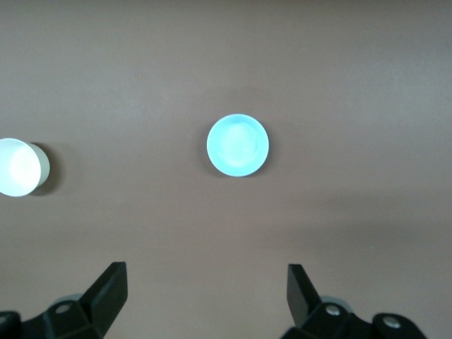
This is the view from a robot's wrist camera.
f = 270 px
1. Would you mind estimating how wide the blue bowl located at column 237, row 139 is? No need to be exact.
Approximately 12cm
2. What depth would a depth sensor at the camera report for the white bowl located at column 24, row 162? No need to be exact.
Approximately 57cm
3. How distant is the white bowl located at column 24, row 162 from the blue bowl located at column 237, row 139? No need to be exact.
Approximately 45cm
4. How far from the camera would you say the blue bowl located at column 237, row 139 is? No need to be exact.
Approximately 57cm
